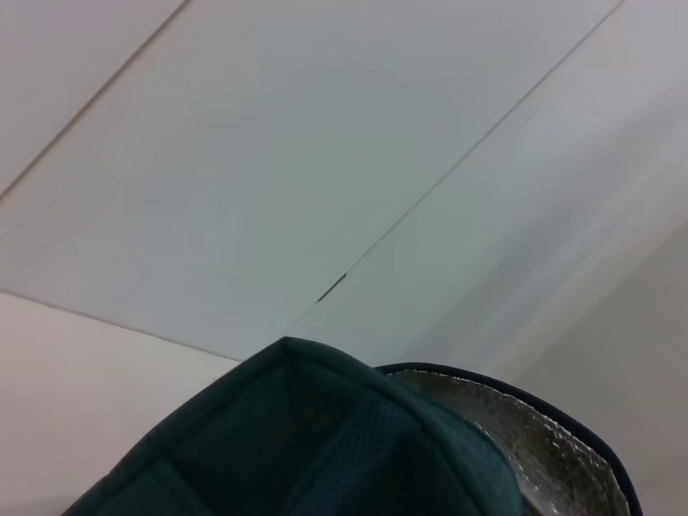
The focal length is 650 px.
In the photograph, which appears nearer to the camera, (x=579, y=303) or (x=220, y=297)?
(x=220, y=297)

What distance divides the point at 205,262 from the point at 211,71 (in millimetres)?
182

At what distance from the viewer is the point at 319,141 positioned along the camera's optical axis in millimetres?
527

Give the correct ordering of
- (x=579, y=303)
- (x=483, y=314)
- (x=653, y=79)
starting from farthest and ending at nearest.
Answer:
(x=579, y=303)
(x=483, y=314)
(x=653, y=79)

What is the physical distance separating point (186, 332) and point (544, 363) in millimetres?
1246

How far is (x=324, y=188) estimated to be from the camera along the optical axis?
1.889ft

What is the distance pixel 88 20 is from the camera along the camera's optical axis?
1.135 feet

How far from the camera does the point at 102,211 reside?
0.441 metres

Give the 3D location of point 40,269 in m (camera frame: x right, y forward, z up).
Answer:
(-0.199, 0.444, -0.006)

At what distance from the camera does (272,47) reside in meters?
0.433

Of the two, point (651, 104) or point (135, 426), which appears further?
point (651, 104)

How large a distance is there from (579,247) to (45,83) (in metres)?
1.022

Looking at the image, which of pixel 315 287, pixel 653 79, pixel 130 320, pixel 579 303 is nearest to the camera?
pixel 130 320

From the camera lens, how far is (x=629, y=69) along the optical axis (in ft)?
2.586

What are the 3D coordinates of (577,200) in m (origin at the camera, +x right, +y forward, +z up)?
(0.366, 1.002, 0.092)

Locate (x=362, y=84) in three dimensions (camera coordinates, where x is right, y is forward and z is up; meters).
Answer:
(0.020, 0.511, 0.138)

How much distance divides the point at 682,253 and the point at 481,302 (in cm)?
80.2

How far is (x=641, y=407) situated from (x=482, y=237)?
96.5cm

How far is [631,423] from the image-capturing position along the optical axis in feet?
5.188

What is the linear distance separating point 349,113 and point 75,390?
0.288 meters

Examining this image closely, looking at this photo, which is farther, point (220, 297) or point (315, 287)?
point (315, 287)

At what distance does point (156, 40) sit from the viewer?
37.8cm

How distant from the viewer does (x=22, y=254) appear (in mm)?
425
